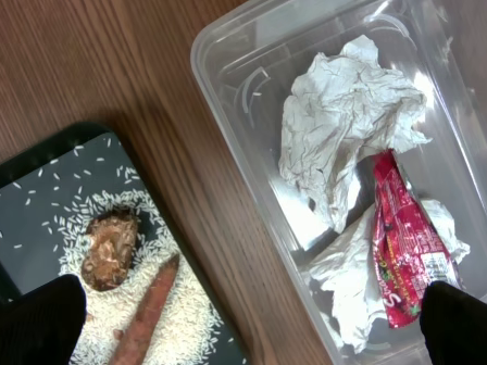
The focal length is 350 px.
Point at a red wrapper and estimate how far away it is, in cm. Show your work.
Location: (411, 255)
Edge pixels: (372, 244), (434, 229)
Size in the image = √((434 − 372)² + (244 − 229)²) = 64 px
Actual size ≈ 4.8 cm
Depth = focal length × actual size ÷ size in the image = 350 × 4.8 ÷ 64 = 26.2 cm
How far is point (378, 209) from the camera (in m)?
0.27
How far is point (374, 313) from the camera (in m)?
0.30
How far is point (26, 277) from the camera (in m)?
0.30
